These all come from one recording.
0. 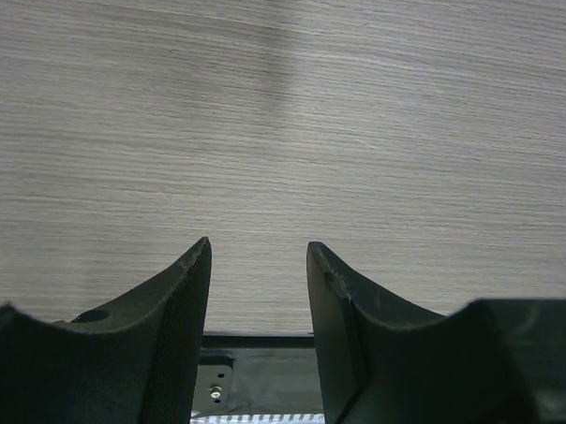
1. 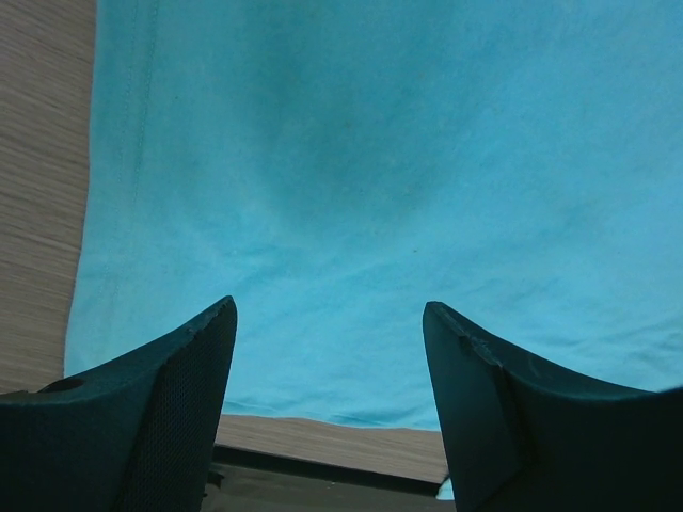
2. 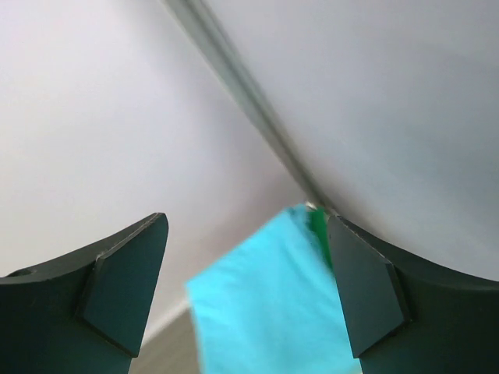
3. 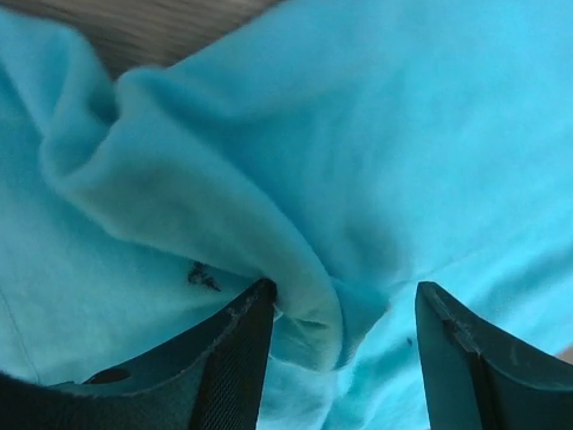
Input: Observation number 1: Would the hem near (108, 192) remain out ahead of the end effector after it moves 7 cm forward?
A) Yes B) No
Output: B) No
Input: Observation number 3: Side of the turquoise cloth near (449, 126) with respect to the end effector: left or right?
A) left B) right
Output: B) right
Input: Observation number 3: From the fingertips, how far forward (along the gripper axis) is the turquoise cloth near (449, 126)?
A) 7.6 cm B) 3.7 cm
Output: B) 3.7 cm
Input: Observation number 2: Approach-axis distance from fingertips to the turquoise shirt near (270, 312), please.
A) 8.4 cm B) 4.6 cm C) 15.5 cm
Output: B) 4.6 cm
